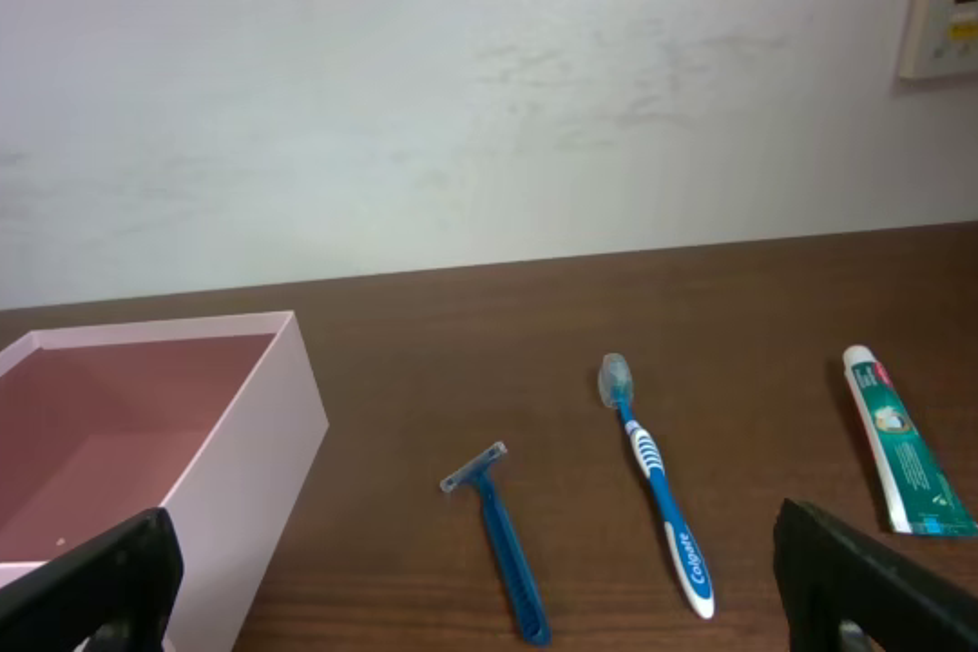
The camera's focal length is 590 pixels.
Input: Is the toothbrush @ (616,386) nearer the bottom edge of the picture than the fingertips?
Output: no
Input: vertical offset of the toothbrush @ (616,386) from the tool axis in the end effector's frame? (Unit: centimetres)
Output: 12.6 down
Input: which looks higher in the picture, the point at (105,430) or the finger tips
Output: the point at (105,430)
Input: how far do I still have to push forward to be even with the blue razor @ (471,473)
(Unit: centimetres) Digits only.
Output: 20.7
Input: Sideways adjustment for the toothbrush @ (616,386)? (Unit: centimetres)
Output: 10.1 to the right
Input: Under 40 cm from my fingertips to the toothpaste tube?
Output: yes
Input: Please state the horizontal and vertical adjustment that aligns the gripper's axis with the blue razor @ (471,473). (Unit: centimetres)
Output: 0.5 to the right; 15.3 down
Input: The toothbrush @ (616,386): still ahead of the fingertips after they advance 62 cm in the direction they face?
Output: no
